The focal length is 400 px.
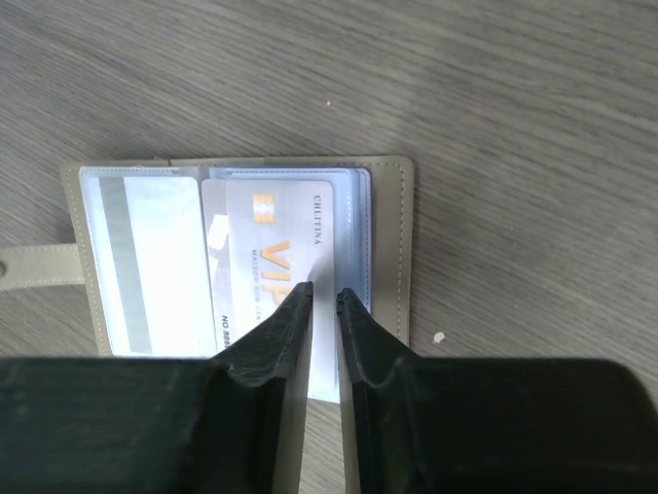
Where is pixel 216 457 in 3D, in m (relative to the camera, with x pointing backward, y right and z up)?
(-0.041, -0.012, -0.022)

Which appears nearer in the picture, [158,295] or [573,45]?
[573,45]

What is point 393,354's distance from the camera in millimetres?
84

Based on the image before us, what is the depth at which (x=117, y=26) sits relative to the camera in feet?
0.56

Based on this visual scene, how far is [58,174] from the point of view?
0.21 metres

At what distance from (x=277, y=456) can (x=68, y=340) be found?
0.23 metres

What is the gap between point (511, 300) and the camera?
0.14m

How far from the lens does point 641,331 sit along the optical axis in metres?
0.13

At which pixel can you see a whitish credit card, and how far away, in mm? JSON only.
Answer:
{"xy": [265, 258], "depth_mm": 157}

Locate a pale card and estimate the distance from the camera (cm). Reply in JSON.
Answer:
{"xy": [155, 258], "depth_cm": 17.6}

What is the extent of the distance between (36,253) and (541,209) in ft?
0.73

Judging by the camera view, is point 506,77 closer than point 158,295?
Yes

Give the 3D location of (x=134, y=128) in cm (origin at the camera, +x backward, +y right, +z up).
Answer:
(-18.2, -8.9, 5.4)

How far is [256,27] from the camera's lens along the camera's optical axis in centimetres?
14.8

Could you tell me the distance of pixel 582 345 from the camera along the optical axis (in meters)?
0.13

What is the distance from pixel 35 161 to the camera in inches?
8.37

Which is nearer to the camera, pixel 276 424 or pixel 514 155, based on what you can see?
pixel 276 424

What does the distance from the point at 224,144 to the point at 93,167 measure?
63mm

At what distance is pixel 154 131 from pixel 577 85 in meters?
0.16
